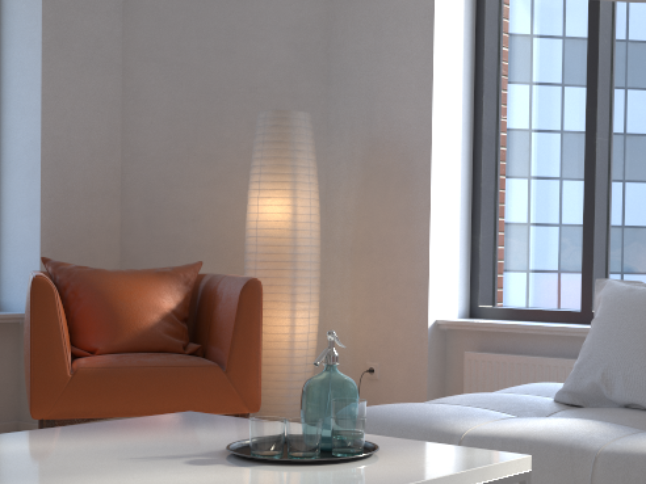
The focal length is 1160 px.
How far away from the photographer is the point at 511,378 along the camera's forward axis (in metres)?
5.16

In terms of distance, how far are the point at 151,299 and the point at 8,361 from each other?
1.01 meters

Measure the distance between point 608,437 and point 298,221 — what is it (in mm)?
2614

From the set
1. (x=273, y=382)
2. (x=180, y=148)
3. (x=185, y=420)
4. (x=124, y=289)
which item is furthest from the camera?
(x=180, y=148)

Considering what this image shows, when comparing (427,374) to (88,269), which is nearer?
(88,269)

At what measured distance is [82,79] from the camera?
18.5ft

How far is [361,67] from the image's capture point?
18.8 ft

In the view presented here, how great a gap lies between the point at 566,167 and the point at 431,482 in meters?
3.50

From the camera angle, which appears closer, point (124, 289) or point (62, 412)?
point (62, 412)

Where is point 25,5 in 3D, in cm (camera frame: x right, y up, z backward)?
(-134, 107, -556)

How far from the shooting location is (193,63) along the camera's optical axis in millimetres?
5834

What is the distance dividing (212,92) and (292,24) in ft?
1.71

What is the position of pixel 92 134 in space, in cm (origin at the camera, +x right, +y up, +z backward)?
(-108, 50, -568)

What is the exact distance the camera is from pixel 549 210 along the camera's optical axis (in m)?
5.54

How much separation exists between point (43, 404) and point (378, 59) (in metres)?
2.33

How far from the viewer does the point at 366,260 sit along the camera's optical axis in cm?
568

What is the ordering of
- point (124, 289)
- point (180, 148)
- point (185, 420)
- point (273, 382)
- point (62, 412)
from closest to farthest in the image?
1. point (185, 420)
2. point (62, 412)
3. point (124, 289)
4. point (273, 382)
5. point (180, 148)

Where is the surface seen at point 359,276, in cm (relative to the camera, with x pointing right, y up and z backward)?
(18, -17, -571)

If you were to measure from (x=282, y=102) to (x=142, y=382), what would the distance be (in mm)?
1884

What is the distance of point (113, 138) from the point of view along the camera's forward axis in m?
5.77

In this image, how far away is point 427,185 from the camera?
5449 millimetres

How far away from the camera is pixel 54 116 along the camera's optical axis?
18.1 feet

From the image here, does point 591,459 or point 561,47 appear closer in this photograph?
point 591,459
